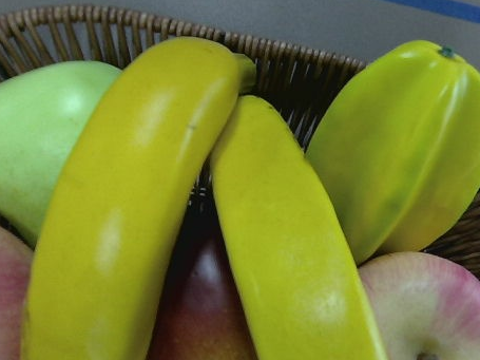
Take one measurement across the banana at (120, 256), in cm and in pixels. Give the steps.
Real span ≈ 3.4 cm
Endpoints: (43, 228), (164, 272)
Span in pixels = √((164 - 43)² + (272 - 228)²) = 129 px
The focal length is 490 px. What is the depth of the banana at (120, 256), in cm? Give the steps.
Depth = focal length · real span / span in pixels = 490 · 3.4 / 129 = 12.9 cm
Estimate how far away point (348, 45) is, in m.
0.273
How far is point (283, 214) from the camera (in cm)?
14.0
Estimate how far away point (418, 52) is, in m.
0.169
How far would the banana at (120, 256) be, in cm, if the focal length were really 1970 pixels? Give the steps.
Depth = focal length · real span / span in pixels = 1970 · 3.4 / 129 = 51.9 cm
